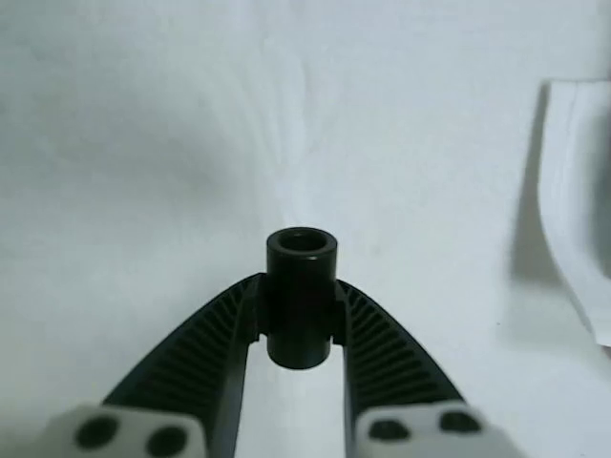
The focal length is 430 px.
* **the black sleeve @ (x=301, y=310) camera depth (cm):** 12.7
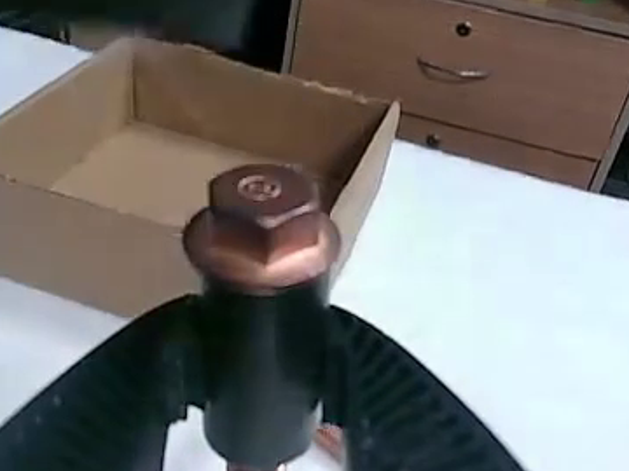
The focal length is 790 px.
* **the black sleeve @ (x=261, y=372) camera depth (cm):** 12.6
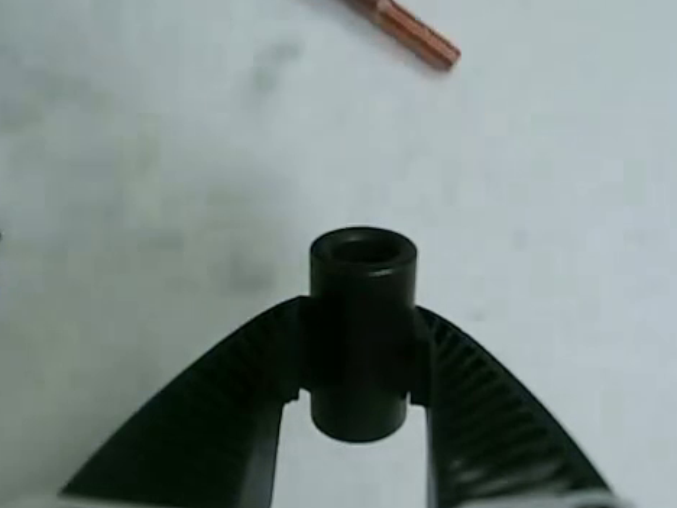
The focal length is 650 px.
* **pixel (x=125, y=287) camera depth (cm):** 19.5
